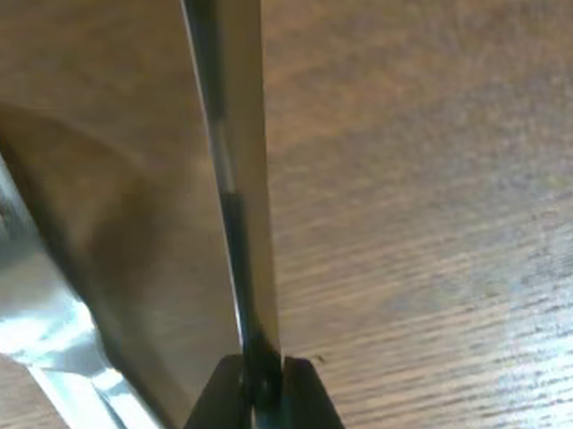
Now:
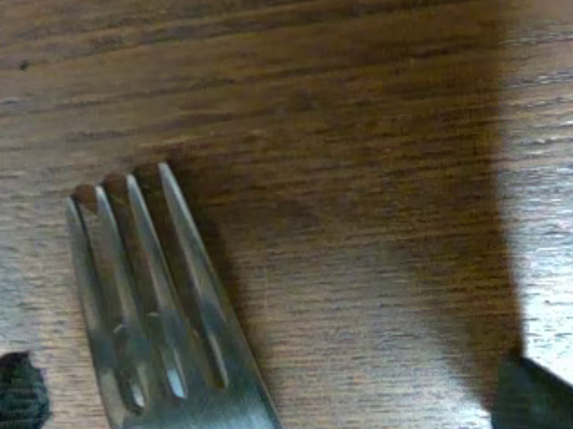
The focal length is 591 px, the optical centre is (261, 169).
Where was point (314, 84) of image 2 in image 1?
[46, 39]
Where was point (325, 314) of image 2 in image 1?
[95, 194]
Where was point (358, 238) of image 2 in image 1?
[99, 135]
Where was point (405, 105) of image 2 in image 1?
[100, 42]
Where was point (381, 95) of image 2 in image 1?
[85, 38]
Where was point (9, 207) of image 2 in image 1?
out of view
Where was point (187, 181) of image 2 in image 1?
out of view
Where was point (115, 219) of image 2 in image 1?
out of view
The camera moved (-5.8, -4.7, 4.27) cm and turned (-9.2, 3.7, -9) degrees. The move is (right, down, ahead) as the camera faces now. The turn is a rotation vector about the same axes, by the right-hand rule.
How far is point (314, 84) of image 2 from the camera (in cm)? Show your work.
In image 1: (46, 39)
Lens distortion: small
Corrected for the turn = (46, 39) rotated by (9.2, -3.7, 9) degrees = (21, -108)
Disparity in x = 21 − 314 = -293 px
Pixels from centre = 21 − 261 = -240 px
Depth = (focal length × move right − pixels from centre × move ahead) ÷ disparity = (591 × (-5.8) − (-240) × 4.27) ÷ (-293) = (-3427.8 − (-1024.8)) ÷ (-293) = -2403 ÷ (-293) = 8.2 cm
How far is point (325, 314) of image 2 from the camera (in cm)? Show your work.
In image 1: (95, 194)
Lens distortion: small
Corrected for the turn = (95, 194) rotated by (9.2, -3.7, 9) degrees = (57, 68)
Disparity in x = 57 − 325 = -268 px
Pixels from centre = 57 − 261 = -204 px
Depth = (focal length × move right − pixels from centre × move ahead) ÷ disparity = (591 × (-5.8) − (-204) × 4.27) ÷ (-268) = (-3427.8 − (-871.08)) ÷ (-268) = -2556.72 ÷ (-268) = 9.5 cm
